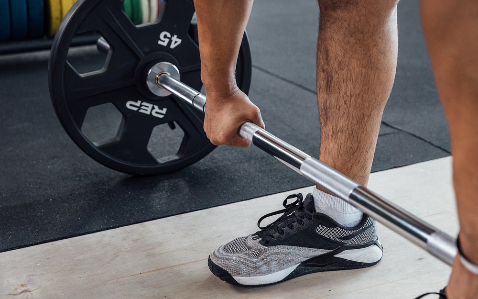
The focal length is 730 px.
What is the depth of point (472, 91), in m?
0.763
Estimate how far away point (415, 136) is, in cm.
174.2
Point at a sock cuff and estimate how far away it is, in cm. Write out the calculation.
Position in the image: (334, 202)
Opposite edges: (312, 193), (361, 213)
Size in the image = √((361 - 312)² + (213 - 193)²) = 53 px
True size ≈ 8.5 cm
Distance from the camera = focal length × true size / size in the image = 730 × 8.5 / 53 = 117.1 cm
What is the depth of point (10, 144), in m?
1.712
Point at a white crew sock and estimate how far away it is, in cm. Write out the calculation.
Position in the image: (336, 208)
Opposite edges: (312, 194), (359, 221)
Size in the image = √((359 - 312)² + (221 - 194)²) = 54 px
True size ≈ 8.8 cm
Distance from the camera = focal length × true size / size in the image = 730 × 8.8 / 54 = 119.0 cm
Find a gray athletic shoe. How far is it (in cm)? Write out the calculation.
Position in the image: (297, 248)
Opposite edges: (208, 262), (375, 233)
Size in the image = √((375 - 208)² + (262 - 233)²) = 169 px
True size ≈ 27.6 cm
Distance from the camera = focal length × true size / size in the image = 730 × 27.6 / 169 = 119.2 cm
